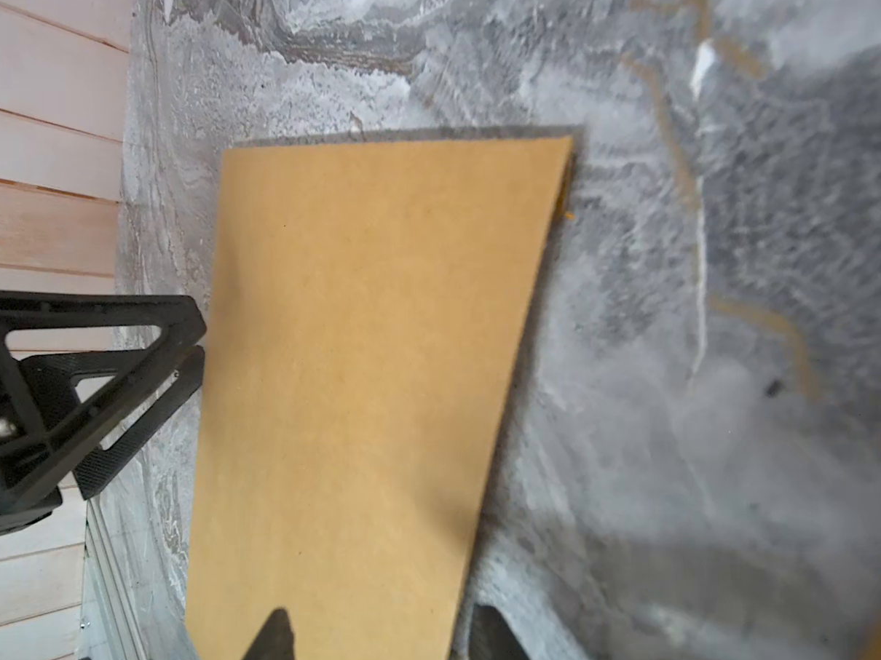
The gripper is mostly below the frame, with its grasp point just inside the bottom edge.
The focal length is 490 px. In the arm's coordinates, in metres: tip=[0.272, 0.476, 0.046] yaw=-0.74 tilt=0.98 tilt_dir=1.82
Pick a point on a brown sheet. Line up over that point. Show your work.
Brown sheet: pixel (378, 244)
Where the gripper would land: (490, 592)
Offset right in the picture: about -0.037 m
Offset up in the picture: about 0.082 m
Picture right, in the arm's axes = (cos(yaw), sin(yaw)) = (cos(-0.74), sin(-0.74)) = (0.738, -0.674)
Picture up, in the arm's axes = (-sin(yaw), cos(yaw)) = (0.674, 0.738)
Move = offset right * picture right + offset up * picture up = -0.037 * (0.738, -0.674) + 0.082 * (0.674, 0.738) = (0.028, 0.085) m
New position = tip + move = (0.272, 0.476) + (0.028, 0.085) = (0.300, 0.561) m
Length of the move = sqrt(0.028^2 + 0.085^2) = 0.089 m
Lined up to begin with (within 0.02 m)? 0.089 >= 0.02, so no
